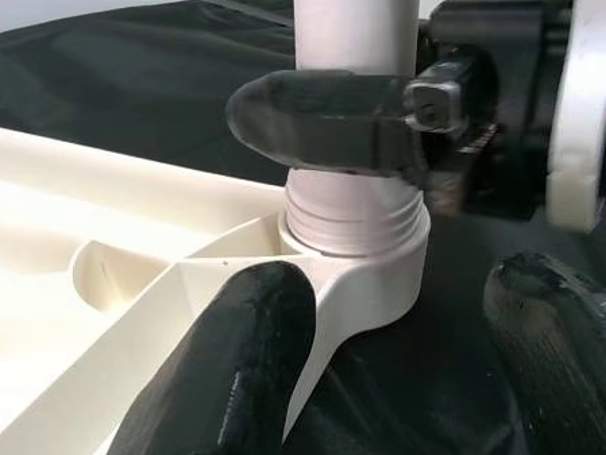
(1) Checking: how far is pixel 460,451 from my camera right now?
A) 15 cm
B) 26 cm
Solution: A)
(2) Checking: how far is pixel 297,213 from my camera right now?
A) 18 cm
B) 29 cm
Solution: A)
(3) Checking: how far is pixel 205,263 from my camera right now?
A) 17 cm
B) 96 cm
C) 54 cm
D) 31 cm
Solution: A)
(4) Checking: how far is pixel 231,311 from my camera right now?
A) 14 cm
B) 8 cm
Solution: B)
